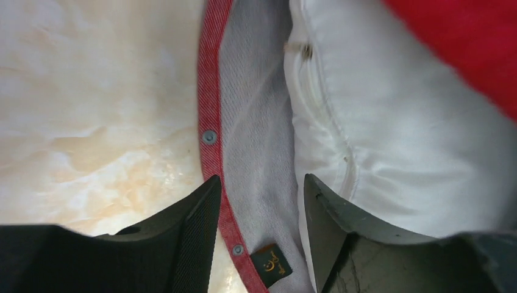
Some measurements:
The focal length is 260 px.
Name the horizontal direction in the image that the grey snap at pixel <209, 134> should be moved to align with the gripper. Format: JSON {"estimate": "right"}
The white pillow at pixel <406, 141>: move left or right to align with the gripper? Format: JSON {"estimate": "left"}
